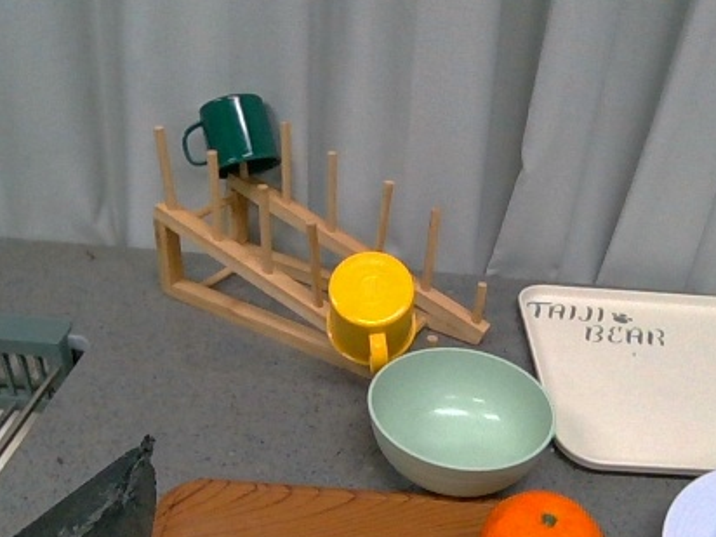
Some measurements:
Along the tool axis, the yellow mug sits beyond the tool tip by 16 inches.
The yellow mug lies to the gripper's left.
